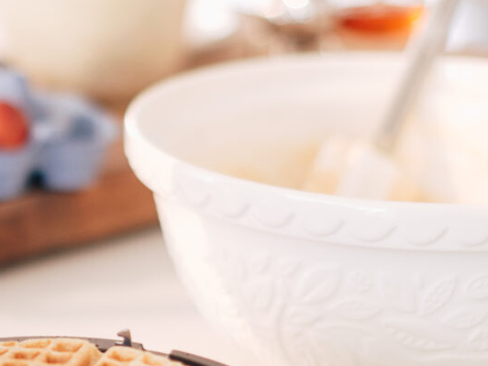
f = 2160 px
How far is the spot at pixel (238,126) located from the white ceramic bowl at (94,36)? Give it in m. 0.341 meters
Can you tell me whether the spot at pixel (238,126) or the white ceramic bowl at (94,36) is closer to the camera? the spot at pixel (238,126)
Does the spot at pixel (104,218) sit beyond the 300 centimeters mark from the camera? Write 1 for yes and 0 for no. 0
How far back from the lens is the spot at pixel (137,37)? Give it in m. 1.552 meters
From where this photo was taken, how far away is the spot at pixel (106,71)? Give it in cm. 156.9 centimeters
